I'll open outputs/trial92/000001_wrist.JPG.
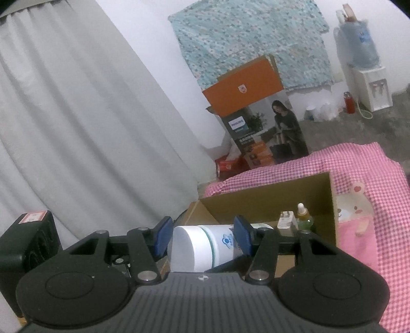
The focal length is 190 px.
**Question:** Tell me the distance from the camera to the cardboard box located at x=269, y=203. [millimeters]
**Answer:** It's roughly 377 mm from the lens.

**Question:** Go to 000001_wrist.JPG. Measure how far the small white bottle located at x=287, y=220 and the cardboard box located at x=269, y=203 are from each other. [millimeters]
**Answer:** Approximately 59 mm.

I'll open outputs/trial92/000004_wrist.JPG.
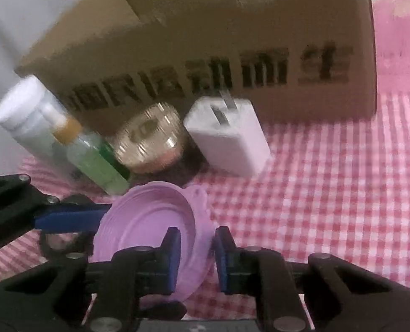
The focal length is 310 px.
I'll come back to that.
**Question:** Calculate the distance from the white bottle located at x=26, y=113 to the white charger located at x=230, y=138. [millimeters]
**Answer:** roughly 159 mm

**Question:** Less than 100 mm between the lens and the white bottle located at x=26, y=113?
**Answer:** No.

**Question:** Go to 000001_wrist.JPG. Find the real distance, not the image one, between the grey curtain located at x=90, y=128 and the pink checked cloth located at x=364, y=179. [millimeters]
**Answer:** Estimated: 1358 mm.

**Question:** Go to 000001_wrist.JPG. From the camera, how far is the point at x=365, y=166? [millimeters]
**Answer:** It's 330 mm away.

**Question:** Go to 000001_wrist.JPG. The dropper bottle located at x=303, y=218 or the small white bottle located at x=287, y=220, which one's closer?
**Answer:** Looks like the dropper bottle.

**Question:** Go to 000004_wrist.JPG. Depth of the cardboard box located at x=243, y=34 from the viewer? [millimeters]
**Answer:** Roughly 171 mm.

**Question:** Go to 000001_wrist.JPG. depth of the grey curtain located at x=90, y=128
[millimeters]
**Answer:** I'd estimate 1073 mm.

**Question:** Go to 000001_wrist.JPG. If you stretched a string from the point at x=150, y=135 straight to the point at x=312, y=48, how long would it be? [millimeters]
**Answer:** Best guess: 1461 mm.

